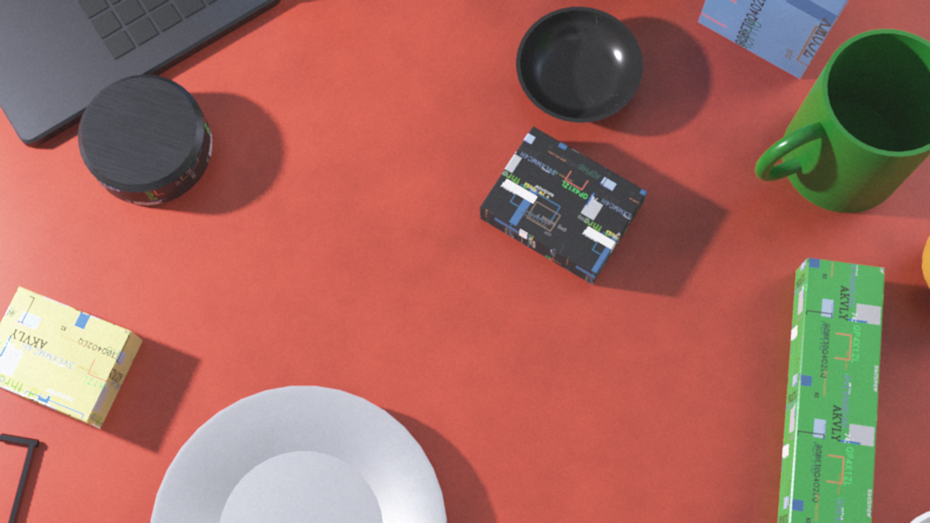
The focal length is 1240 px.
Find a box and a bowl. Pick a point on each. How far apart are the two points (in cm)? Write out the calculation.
Box: pixel (562, 205), depth: about 82.1 cm
Bowl: pixel (579, 64), depth: about 87.4 cm
Gap in the image plane: about 10.3 cm
Depth gap = 87.4 - 82.1 = 5.3 cm
Distance = sqrt(gap in the image plane^2 + depth gap^2) = sqrt(10.3^2 + 5.3^2) = 11.6 cm
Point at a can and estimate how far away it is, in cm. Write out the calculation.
Location: (145, 139)
Opposite edges: (107, 86), (183, 193)
Apparent size = sqrt((183 - 107)^2 + (193 - 86)^2) = 131 px
Physical size: about 8.9 cm
Distance = focal length * physical size / apparent size = 1240 * 8.9 / 131 = 84.2 cm
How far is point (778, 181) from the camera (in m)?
0.85
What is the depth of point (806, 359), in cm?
78.4
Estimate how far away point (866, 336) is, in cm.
78.7
